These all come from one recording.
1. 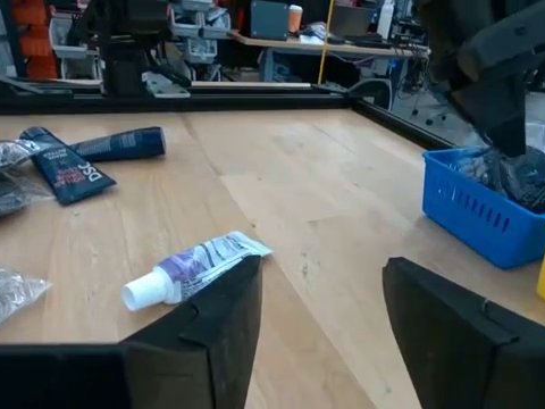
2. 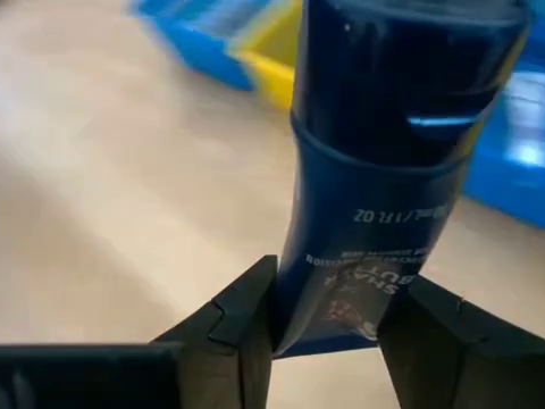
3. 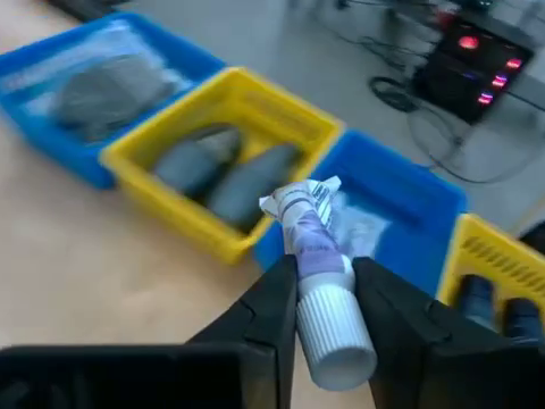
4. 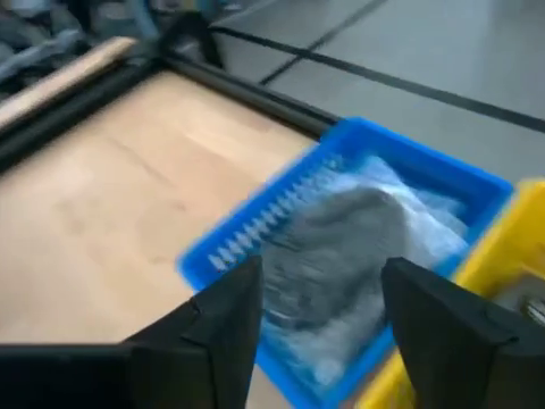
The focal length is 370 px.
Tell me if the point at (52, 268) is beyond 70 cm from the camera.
Nope
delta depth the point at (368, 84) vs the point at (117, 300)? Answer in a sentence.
From the camera, the point at (368, 84) is more distant than the point at (117, 300) by 132.5 cm.
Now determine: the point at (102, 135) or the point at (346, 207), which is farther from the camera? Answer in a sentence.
In terms of distance to the camera, between the point at (102, 135) and the point at (346, 207) the larger belongs to the point at (102, 135).
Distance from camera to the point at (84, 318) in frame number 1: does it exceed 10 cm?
Yep
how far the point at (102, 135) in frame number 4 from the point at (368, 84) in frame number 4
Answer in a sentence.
The distance of the point at (102, 135) in frame number 4 from the point at (368, 84) in frame number 4 is about 139.6 cm.
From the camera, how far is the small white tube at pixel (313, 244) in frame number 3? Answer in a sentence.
From the lens, the small white tube at pixel (313, 244) in frame number 3 is about 10.3 cm away.
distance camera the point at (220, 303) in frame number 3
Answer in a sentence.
The distance between the lens and the point at (220, 303) in frame number 3 is 24.7 cm.
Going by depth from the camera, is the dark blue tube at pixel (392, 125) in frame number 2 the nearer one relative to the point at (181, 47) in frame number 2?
Yep
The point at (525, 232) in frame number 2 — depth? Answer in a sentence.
By my estimate, the point at (525, 232) in frame number 2 is 20.4 cm from the camera.
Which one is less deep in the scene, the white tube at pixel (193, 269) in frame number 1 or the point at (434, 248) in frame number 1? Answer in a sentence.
Looking at the white tube at pixel (193, 269) in frame number 1 and the point at (434, 248) in frame number 1, what sits nearer the lens is the white tube at pixel (193, 269) in frame number 1.
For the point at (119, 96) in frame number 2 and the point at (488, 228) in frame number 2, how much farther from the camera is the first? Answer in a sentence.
The difference in camera distance, the point at (119, 96) in frame number 2 minus the point at (488, 228) in frame number 2, is 11.9 cm.
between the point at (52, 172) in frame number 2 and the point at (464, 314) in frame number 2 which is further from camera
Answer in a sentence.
Checking the point at (52, 172) in frame number 2 against the point at (464, 314) in frame number 2, the farther from the camera turns out to be the point at (52, 172) in frame number 2.
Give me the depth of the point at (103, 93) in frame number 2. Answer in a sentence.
The depth at the point at (103, 93) in frame number 2 is 33.4 cm.
